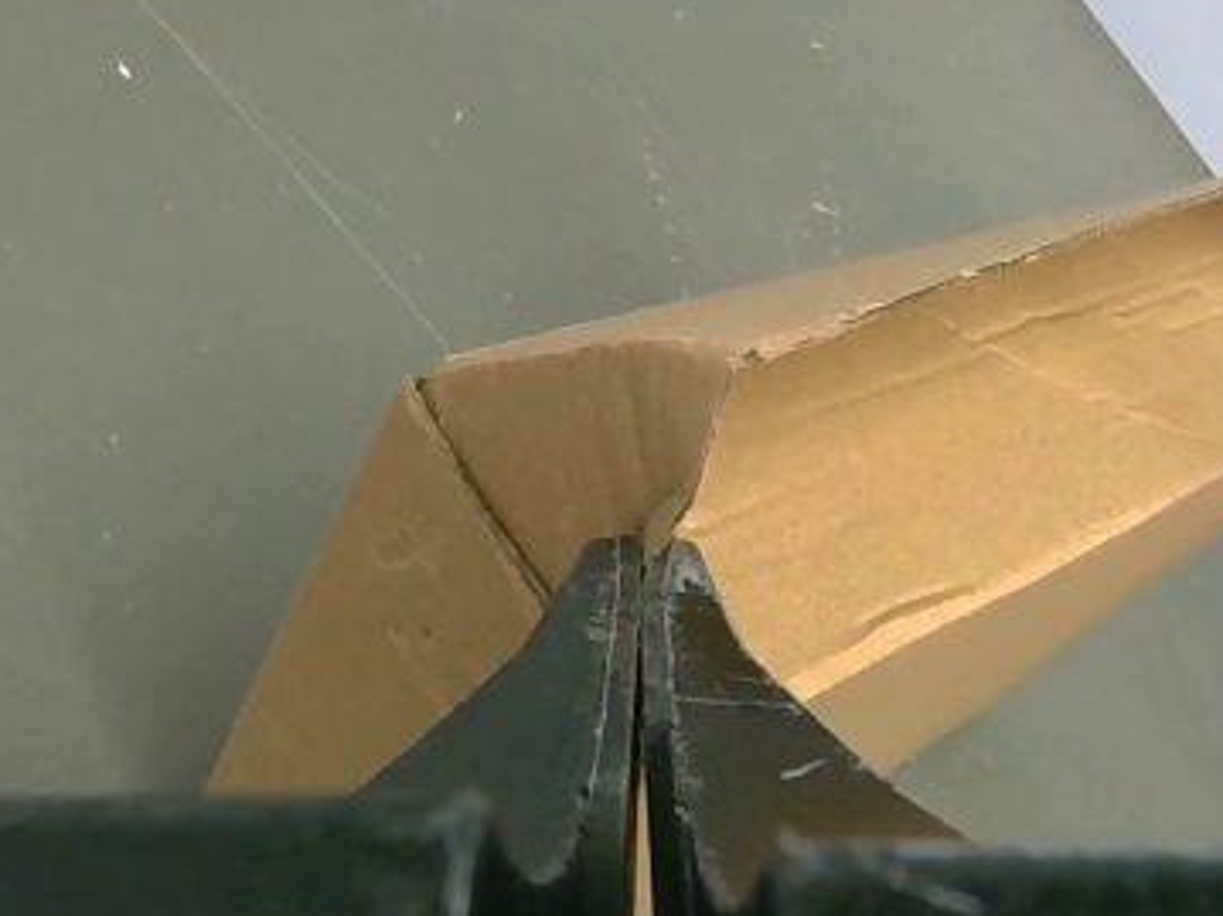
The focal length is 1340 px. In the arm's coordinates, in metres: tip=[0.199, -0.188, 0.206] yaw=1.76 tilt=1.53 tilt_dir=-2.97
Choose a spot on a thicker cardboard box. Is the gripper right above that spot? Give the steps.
Thicker cardboard box: pixel (931, 454)
Where the gripper would land: (642, 575)
Gap right in the image: about 0.060 m
Gap up in the image: about 0.048 m
Image right, in the arm's axes = (cos(yaw), sin(yaw)) = (cos(1.76), sin(1.76)) = (-0.188, 0.982)
Image up, in the arm's axes = (-sin(yaw), cos(yaw)) = (-0.982, -0.188)
Move = gap right * image right + gap up * image up = 0.060 * (-0.188, 0.982) + 0.048 * (-0.982, -0.188) = (-0.058, 0.050) m
Goal = tip + move = (0.199, -0.188) + (-0.058, 0.050) = (0.141, -0.138) m
Distance to move = sqrt((-0.058)^2 + 0.050^2) = 0.077 m
Lined up (within 0.02 m)? 0.077 >= 0.02, so no
